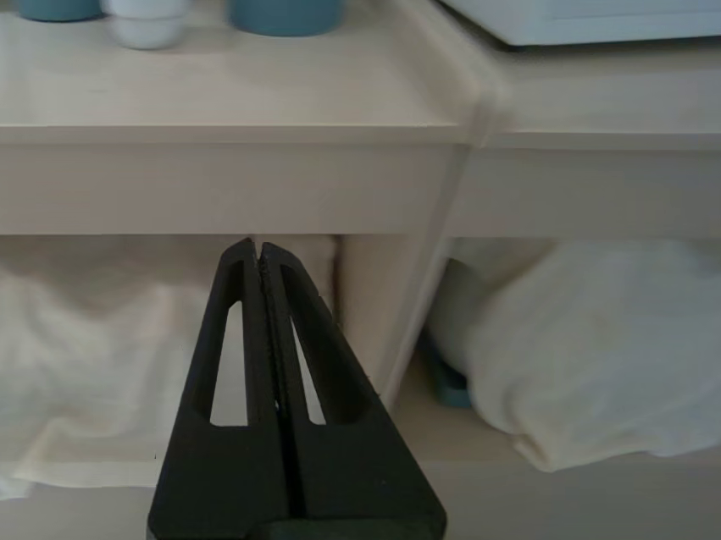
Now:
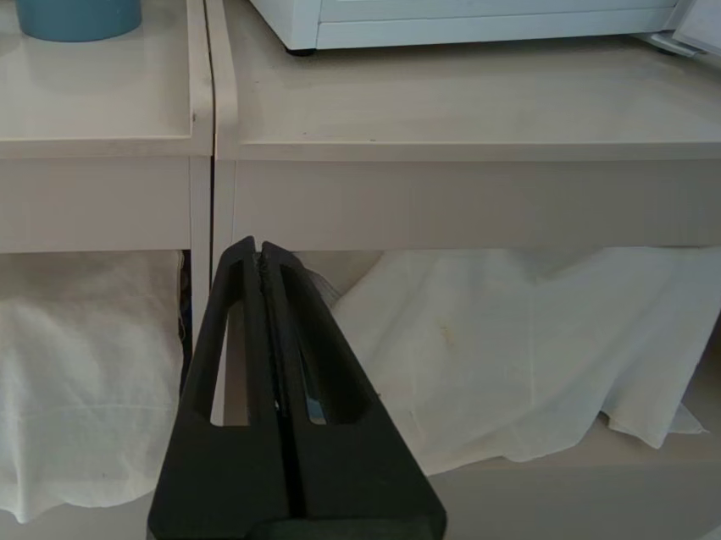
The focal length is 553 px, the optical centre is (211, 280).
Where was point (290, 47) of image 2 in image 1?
[510, 43]
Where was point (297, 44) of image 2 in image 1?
[519, 40]
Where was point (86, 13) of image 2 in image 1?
[305, 10]
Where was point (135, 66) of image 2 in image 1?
[362, 60]
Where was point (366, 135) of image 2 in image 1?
[617, 125]
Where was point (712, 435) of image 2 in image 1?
out of view
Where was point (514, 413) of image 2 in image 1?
[659, 408]
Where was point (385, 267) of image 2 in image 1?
[554, 258]
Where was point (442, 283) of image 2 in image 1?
[606, 276]
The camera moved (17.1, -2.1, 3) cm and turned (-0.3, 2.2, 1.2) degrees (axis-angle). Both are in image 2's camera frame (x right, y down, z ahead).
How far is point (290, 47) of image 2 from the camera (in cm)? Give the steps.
Same point in image 1: (510, 43)
Lens distortion: small
Corrected for the turn = (510, 43) rotated by (0.3, -2.2, -1.2) degrees = (479, 38)
Shift in x = 479 - 290 = 189 px
Pixels from centre = 479 - 211 = 268 px
Depth = (focal length · move right - pixels from centre · move ahead) / shift = (553 · 17.1 - 268 · 3) / 189 = (9456.3 - 804) / 189 = 8652.3 / 189 = 45.8 cm
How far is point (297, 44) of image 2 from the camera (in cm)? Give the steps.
Same point in image 1: (519, 40)
Lens distortion: small
Corrected for the turn = (519, 40) rotated by (0.3, -2.2, -1.2) degrees = (487, 35)
Shift in x = 487 - 297 = 190 px
Pixels from centre = 487 - 211 = 276 px
Depth = (focal length · move right - pixels from centre · move ahead) / shift = (553 · 17.1 - 276 · 3) / 190 = (9456.3 - 828) / 190 = 8628.3 / 190 = 45.4 cm
